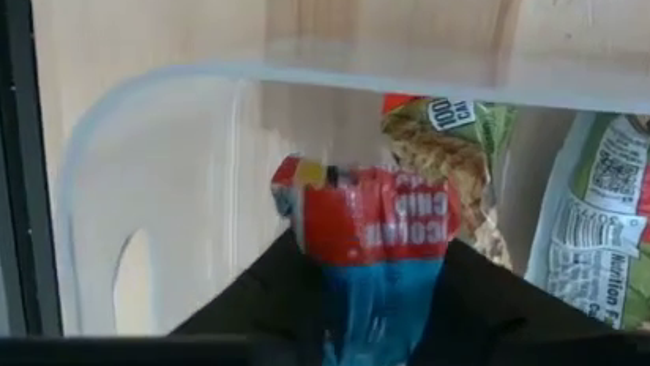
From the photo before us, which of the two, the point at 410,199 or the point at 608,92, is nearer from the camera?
the point at 410,199

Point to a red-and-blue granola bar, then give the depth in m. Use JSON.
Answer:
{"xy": [363, 218], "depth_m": 0.073}

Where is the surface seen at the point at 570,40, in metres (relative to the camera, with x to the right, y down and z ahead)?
(0.069, -0.040, 0.142)

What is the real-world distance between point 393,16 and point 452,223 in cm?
8.2

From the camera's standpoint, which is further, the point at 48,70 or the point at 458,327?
the point at 48,70

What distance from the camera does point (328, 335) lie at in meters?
0.08

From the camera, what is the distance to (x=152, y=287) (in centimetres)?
18.2

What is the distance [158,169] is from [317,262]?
0.10m

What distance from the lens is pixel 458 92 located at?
0.12 metres

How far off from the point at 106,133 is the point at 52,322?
79 mm

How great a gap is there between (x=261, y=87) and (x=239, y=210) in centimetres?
4.2

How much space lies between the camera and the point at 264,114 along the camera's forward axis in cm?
15.5

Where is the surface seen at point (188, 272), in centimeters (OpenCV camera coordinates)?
(-4.7, 3.0, 17.9)

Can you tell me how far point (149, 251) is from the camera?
176 mm

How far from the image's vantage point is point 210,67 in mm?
149

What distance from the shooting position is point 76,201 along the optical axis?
6.67 inches

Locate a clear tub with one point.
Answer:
(133, 179)

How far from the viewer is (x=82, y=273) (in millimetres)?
181

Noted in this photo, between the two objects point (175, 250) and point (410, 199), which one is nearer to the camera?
point (410, 199)
